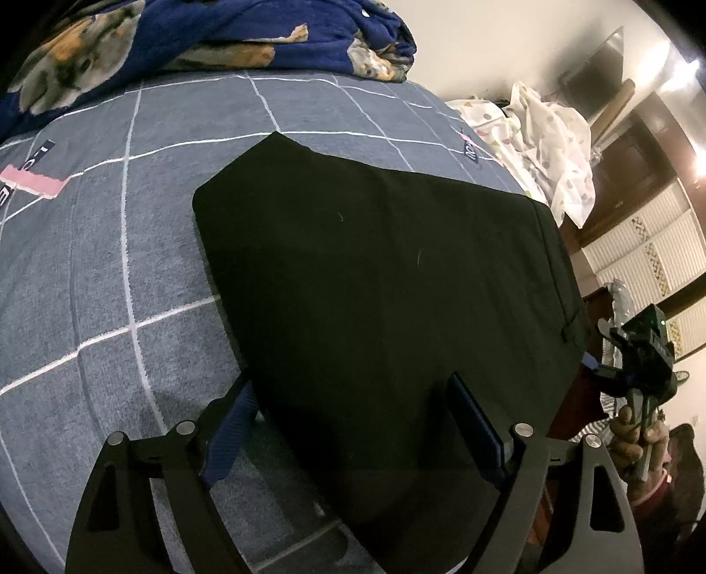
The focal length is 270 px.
Prompt: Pixel (487, 247) vs the black pants seen at (388, 282), which is nearer the lens?
Response: The black pants seen at (388, 282)

Prompt: How far off is the black pants seen at (388, 282) from pixel (444, 202)? [centimetres]
Response: ~10.2 centimetres

Prompt: Ranking pixel (476, 380) and pixel (444, 202) by distance from the camera, which comes out farther?
Response: Pixel (444, 202)

Prompt: i need the depth for pixel (413, 120)
[centimetres]
Response: ~31.6 centimetres

Prompt: Would you say pixel (141, 217) lies more than 20 centimetres from where the camera is? (yes/no)
Response: No

Prompt: Distance of pixel (435, 347) from the lens? [centimetres]
Response: ~14.4 centimetres

Prompt: Camera distance of pixel (171, 247)? [centimetres]
Response: ~11.8 centimetres

